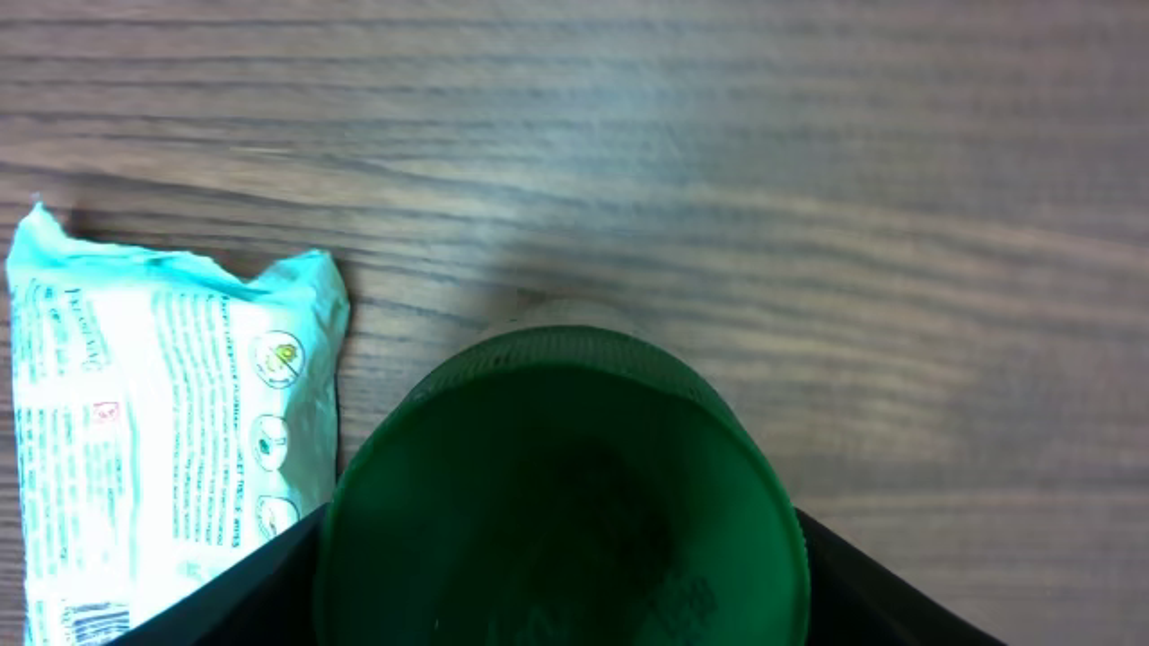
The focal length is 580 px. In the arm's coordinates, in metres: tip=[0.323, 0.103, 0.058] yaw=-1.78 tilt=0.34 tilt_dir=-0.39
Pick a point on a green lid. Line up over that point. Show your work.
Green lid: at (559, 485)
Spot straight below the gripper: (568, 534)
Error right in the image ≈ -0.003 m
Error up in the image ≈ 0.017 m
Image right, in the arm's axes = (cos(yaw), sin(yaw)) = (cos(-1.78), sin(-1.78)) = (-0.208, -0.978)
Image up, in the arm's axes = (-sin(yaw), cos(yaw)) = (0.978, -0.208)
Move = error right * image right + error up * image up = -0.003 * (-0.208, -0.978) + 0.017 * (0.978, -0.208) = (0.017, -0.001) m
Goal = tip + move = (0.323, 0.103) + (0.017, -0.001) = (0.340, 0.102) m
Distance to move = sqrt(0.017^2 + (-0.001)^2) = 0.017 m
Lined up before the move (within 0.02 m)? 0.017 < 0.02, so yes
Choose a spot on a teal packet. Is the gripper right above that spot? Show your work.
Teal packet: at (162, 447)
Spot straight below the gripper: (568, 534)
Error right in the image ≈ -0.093 m
Error up in the image ≈ 0.001 m
Image right, in the arm's axes = (cos(yaw), sin(yaw)) = (cos(-1.78), sin(-1.78)) = (-0.208, -0.978)
Image up, in the arm's axes = (-sin(yaw), cos(yaw)) = (0.978, -0.208)
Move = error right * image right + error up * image up = -0.093 * (-0.208, -0.978) + 0.001 * (0.978, -0.208) = (0.020, 0.091) m
Goal = tip + move = (0.323, 0.103) + (0.020, 0.091) = (0.343, 0.194) m
Distance to move = sqrt(0.020^2 + 0.091^2) = 0.093 m
Lined up (within 0.02 m)? 0.093 >= 0.02, so no
